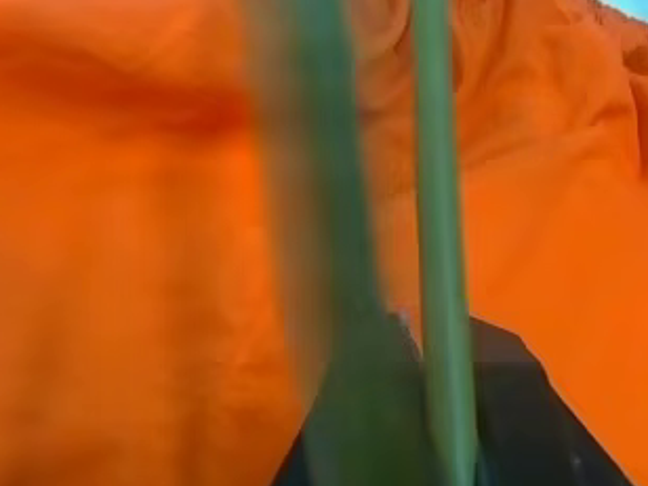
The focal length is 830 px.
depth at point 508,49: 23 cm
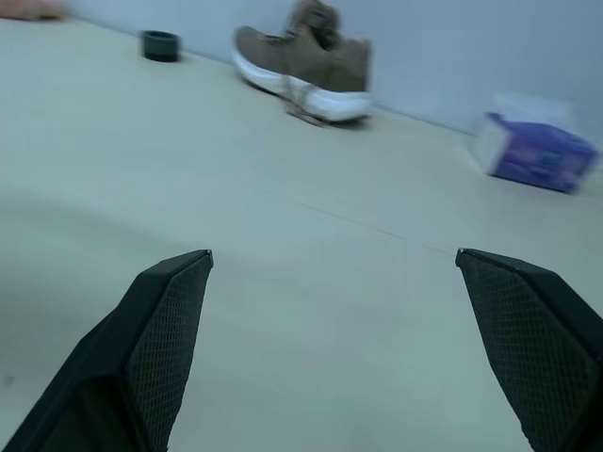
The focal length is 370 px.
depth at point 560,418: 6 cm
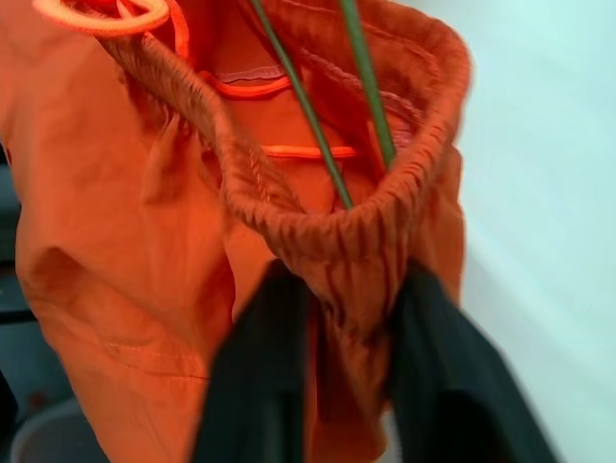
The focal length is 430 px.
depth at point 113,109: 15 cm
